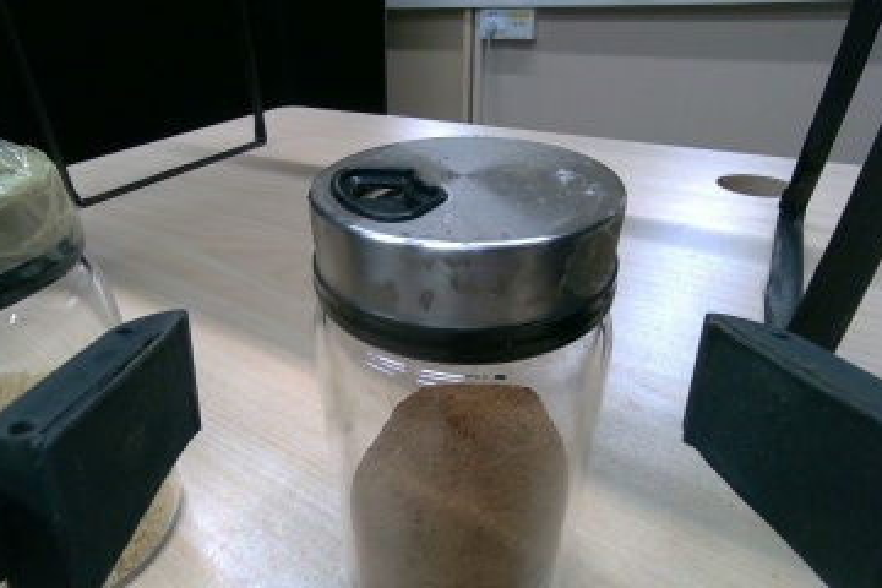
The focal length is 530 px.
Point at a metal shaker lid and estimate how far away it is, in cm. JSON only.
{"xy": [466, 226], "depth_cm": 7.8}
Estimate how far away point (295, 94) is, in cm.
113.1
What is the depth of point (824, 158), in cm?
30.4
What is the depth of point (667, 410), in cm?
19.3
